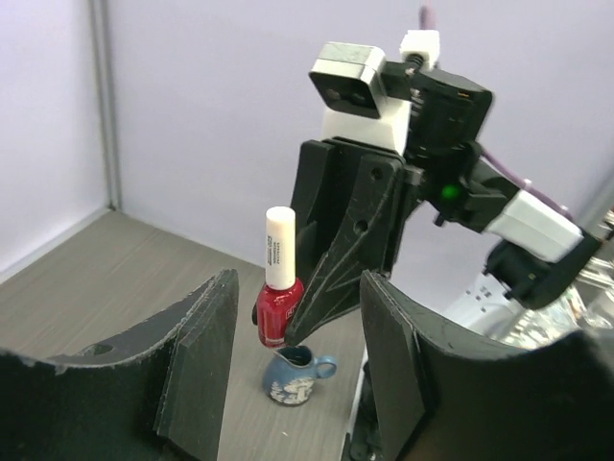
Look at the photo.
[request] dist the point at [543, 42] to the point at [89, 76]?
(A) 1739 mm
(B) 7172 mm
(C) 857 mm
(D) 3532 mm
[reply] (C)
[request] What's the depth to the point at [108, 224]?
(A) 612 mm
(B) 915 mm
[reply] (B)
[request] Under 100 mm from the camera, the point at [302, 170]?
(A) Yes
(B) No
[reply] (B)
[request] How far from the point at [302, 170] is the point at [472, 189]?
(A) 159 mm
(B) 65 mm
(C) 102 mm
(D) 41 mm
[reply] (A)
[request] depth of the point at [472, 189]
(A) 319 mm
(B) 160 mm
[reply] (A)
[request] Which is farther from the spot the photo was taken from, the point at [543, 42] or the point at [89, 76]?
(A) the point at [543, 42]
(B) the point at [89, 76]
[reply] (B)
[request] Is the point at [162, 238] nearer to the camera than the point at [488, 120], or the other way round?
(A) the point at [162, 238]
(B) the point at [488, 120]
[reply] (B)
